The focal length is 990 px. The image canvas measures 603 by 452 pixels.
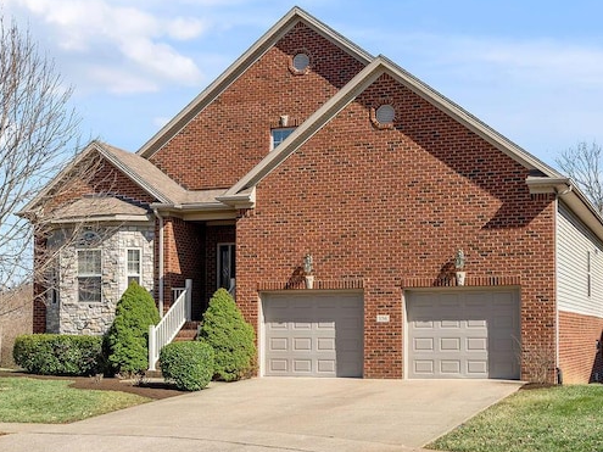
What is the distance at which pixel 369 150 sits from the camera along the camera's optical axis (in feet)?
77.6

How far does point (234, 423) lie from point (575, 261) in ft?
41.0

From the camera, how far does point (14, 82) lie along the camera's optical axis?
21.7m

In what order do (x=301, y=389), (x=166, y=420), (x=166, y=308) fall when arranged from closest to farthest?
(x=166, y=420) < (x=301, y=389) < (x=166, y=308)

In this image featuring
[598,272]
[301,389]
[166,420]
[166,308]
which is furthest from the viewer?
[598,272]

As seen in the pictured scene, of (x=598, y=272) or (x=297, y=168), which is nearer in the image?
(x=297, y=168)

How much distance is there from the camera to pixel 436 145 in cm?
2295

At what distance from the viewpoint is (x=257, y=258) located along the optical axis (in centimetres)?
2464

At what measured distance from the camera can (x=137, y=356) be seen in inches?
947

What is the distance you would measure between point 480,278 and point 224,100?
1085 centimetres

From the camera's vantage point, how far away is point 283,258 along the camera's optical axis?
24.3m

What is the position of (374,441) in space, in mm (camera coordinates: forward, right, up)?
(14419, 1066, -3142)

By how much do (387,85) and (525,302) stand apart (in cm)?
606

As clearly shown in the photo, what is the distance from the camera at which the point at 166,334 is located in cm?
2514

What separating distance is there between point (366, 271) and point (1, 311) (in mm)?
8930

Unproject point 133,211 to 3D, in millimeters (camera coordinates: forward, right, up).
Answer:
(26454, -4495, 392)

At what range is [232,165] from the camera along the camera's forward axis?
2905 centimetres

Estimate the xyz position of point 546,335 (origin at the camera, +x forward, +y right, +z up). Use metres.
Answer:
(21.70, 5.39, -2.41)

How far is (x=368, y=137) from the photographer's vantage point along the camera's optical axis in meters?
23.7

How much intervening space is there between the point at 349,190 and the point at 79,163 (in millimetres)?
7769

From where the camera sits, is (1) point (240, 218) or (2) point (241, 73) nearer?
(1) point (240, 218)

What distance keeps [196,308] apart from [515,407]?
12.3 meters

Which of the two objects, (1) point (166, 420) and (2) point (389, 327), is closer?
(1) point (166, 420)
